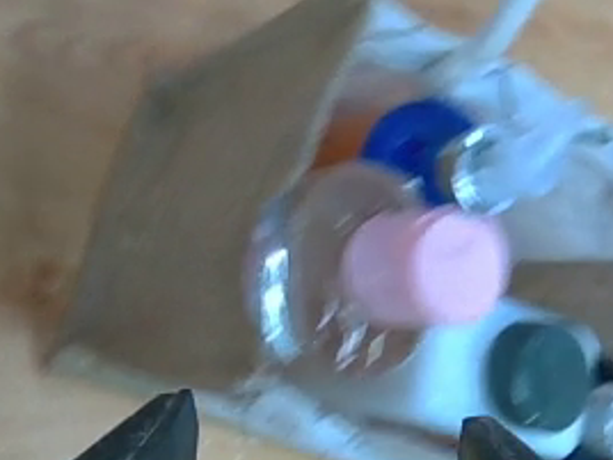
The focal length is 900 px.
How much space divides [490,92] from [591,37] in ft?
0.898

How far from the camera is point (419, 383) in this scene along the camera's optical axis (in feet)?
0.879

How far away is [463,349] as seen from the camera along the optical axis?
27.3cm

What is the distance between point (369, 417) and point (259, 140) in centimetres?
9.2

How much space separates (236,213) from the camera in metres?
0.266

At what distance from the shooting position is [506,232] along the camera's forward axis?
0.439 meters

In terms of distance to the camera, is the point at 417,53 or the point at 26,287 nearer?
the point at 417,53

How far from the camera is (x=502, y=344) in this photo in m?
0.275

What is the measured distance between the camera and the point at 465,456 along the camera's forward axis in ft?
0.463

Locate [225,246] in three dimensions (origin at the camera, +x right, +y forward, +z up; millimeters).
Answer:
(-24, 263, -5)

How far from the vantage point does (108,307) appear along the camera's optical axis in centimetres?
33.6

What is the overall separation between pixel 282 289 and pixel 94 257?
0.155 meters

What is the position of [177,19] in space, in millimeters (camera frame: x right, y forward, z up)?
(-57, 411, 93)

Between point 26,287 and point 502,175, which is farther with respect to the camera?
point 26,287

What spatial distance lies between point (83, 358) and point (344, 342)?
0.444ft

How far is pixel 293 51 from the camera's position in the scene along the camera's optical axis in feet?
0.980

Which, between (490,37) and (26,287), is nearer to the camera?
(490,37)

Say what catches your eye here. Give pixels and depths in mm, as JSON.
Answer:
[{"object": "pink cap", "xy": [424, 268], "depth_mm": 218}, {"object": "bag", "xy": [188, 216], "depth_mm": 302}]
